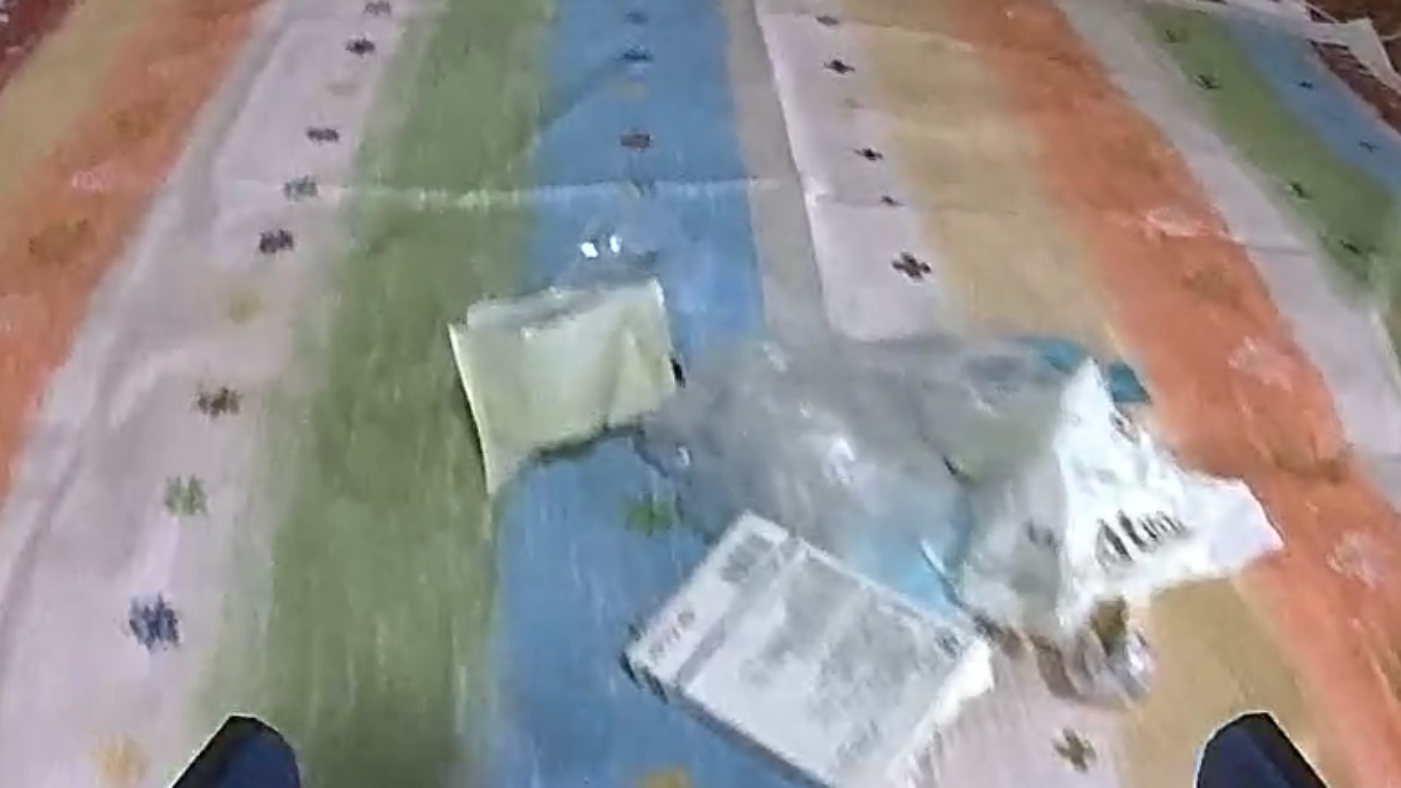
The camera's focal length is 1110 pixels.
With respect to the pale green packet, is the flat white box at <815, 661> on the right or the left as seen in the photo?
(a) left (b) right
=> (b) right
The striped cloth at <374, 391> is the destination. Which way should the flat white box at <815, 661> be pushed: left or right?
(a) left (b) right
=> (a) left
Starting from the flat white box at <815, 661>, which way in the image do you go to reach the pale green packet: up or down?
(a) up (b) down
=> (a) up
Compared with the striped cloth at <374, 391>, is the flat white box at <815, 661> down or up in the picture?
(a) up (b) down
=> (b) down
